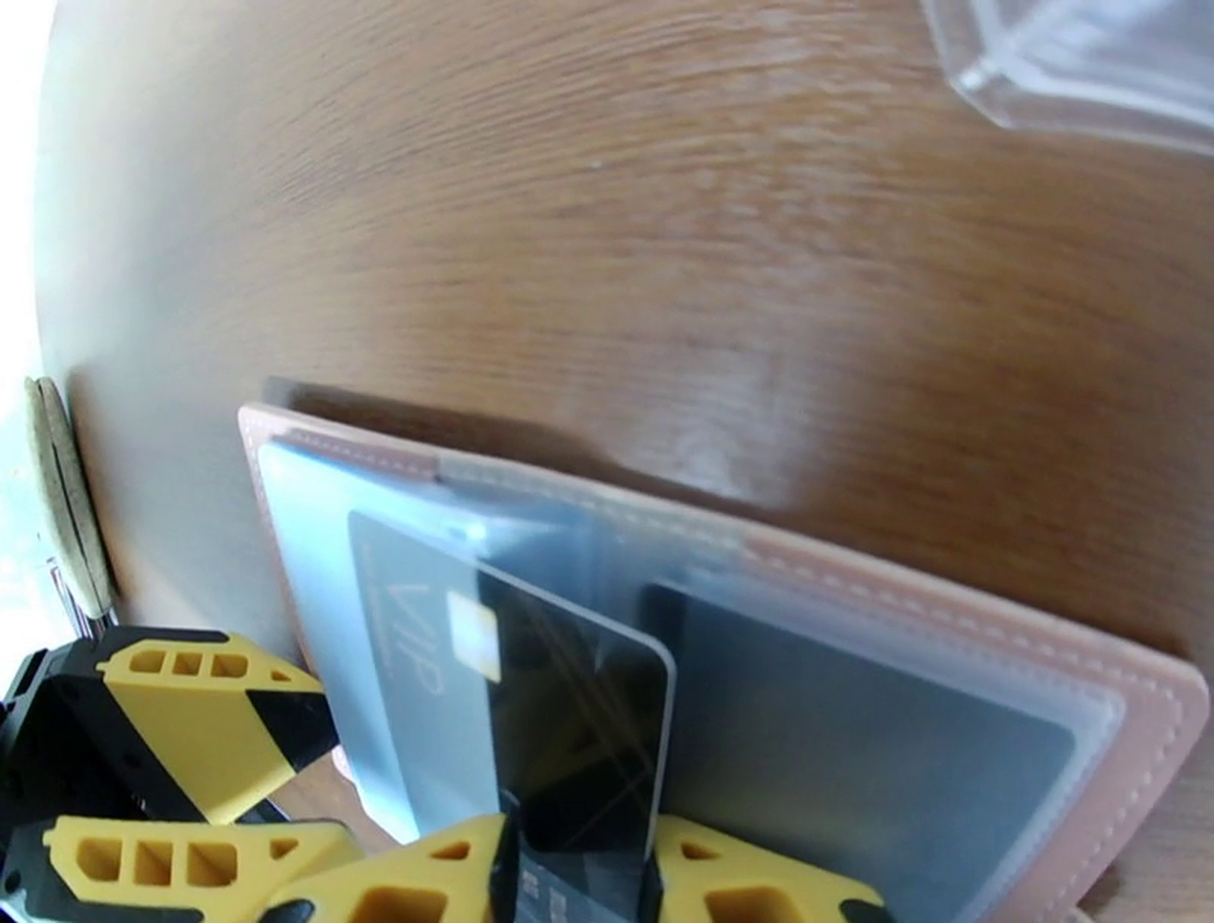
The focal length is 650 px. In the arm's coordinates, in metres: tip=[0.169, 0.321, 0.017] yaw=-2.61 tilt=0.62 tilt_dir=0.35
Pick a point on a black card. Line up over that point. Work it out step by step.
Black card: at (584, 715)
Going straight down, the gripper lands at: (609, 823)
Offset right in the picture ≈ 0.000 m
Offset up in the picture ≈ 0.026 m
Picture right, in the arm's axes = (cos(yaw), sin(yaw)) = (cos(-2.61), sin(-2.61)) = (-0.862, -0.507)
Picture up, in the arm's axes = (-sin(yaw), cos(yaw)) = (0.507, -0.862)
Move = offset right × picture right + offset up × picture up = 0.000 × (-0.862, -0.507) + 0.026 × (0.507, -0.862) = (0.013, -0.022) m
New position = tip + move = (0.169, 0.321) + (0.013, -0.022) = (0.182, 0.299) m
Distance to move = √(0.013² + (-0.022)²) = 0.026 m
Lined up already (within 0.02 m)? 0.026 ≥ 0.02, so no
